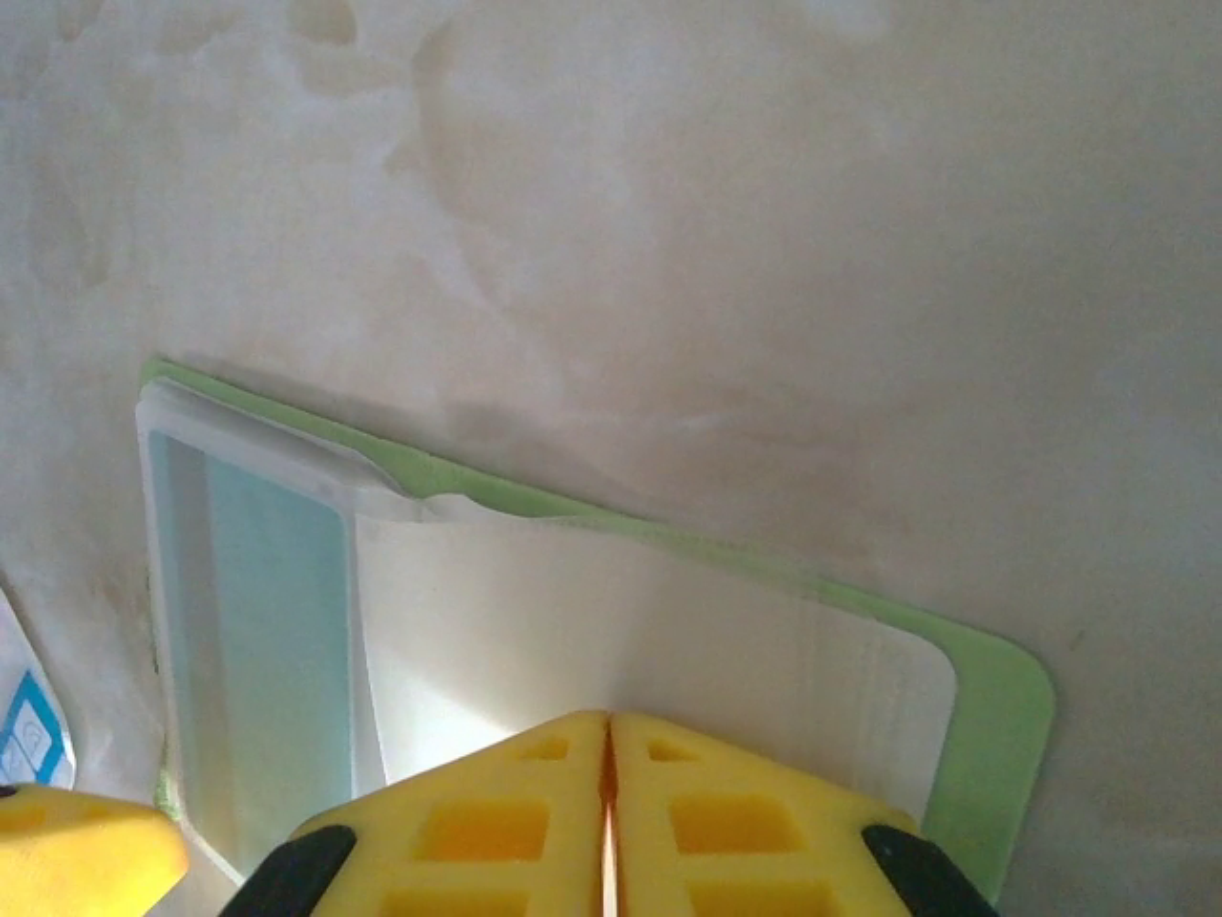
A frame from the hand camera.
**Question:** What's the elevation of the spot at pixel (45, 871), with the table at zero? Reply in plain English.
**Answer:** Its height is 3.1 cm.

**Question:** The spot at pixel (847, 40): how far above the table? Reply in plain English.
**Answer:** It's 0.0 cm up.

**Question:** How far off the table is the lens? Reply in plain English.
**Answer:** The camera is at 7.2 cm.

